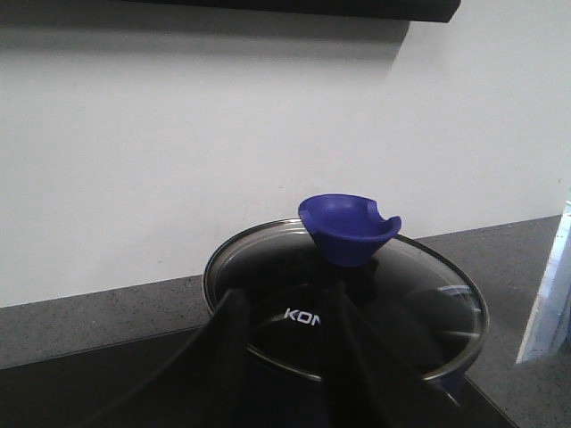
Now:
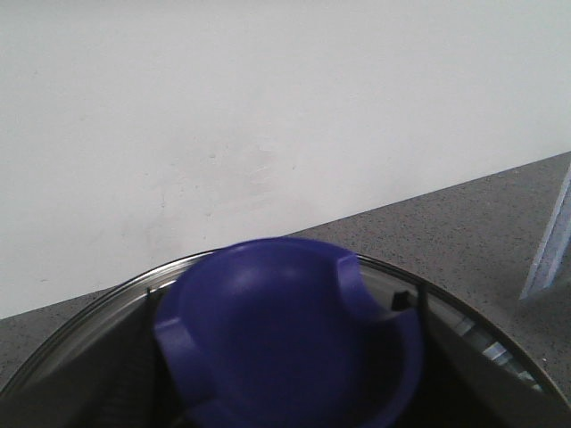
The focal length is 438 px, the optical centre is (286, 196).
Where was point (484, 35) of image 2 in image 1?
[478, 118]
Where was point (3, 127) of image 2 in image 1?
[160, 154]
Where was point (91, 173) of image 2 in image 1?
[203, 189]
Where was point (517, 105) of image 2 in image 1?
[507, 172]
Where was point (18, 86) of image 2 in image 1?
[174, 130]
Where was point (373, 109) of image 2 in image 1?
[395, 164]
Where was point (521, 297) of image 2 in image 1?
[501, 308]
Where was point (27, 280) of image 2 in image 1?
[149, 260]
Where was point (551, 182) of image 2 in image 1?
[537, 235]
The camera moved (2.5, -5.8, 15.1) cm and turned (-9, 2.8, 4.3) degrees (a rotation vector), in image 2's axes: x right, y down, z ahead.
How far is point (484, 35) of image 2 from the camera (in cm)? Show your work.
Same point in image 1: (478, 118)
Lens distortion: small
Corrected for the turn = (478, 118) rotated by (9, -2.8, -4.3) degrees = (452, 33)
Disparity in x = 452 - 484 = -32 px
Pixels from centre = 452 - 286 = 166 px
Depth = (focal length * move right - pixels from centre * move ahead) / disparity = (438 * 2.5 - 166 * 15.1) / (-32) = (1095 - 2506.6) / (-32) = -1411.6 / (-32) = 44.1 cm
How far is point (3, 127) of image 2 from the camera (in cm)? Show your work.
Same point in image 1: (160, 154)
Lens distortion: small
Corrected for the turn = (160, 154) rotated by (9, -2.8, -4.3) degrees = (127, 93)
Disparity in x = 127 - 3 = 124 px
Pixels from centre = 127 - 286 = -159 px
Depth = (focal length * move right - pixels from centre * move ahead) / disparity = (438 * 2.5 - (-159) * 15.1) / 124 = (1095 - (-2400.9)) / 124 = 3495.9 / 124 = 28.2 cm
